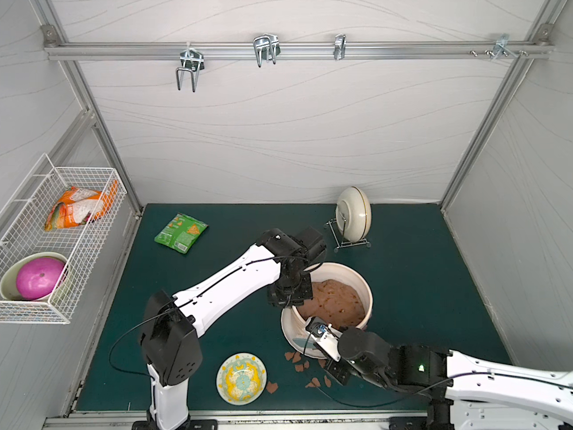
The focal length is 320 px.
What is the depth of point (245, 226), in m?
1.16
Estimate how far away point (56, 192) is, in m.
0.78
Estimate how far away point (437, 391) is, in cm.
49.9
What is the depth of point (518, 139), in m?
0.91
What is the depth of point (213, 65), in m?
0.86
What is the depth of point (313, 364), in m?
0.86
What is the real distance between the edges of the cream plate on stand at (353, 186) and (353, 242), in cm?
17.7
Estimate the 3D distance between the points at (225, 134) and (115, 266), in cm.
58.6
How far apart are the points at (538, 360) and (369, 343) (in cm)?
63.4
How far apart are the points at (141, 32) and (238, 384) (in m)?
0.91
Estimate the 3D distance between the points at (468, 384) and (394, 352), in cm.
11.3
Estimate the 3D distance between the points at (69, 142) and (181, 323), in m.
0.65
